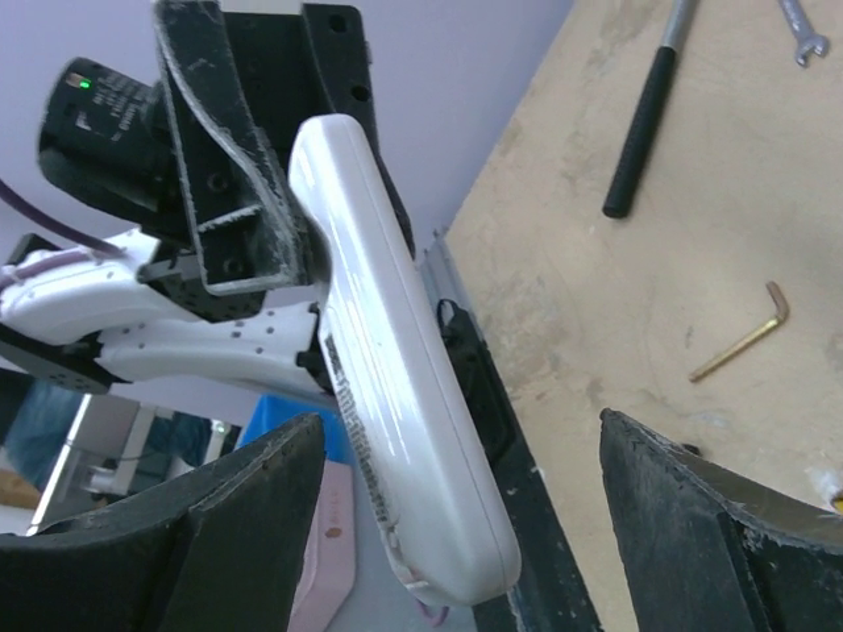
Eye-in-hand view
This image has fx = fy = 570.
lateral offset of the Allen key from the gripper fingers? In inches, please. Return JSON. Count right as positive. Answer: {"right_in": 5.9}
What forward distance along the gripper's pointing direction separates the fingertips from the Allen key? In inches, please. Return JSON. Answer: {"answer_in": 4.1}
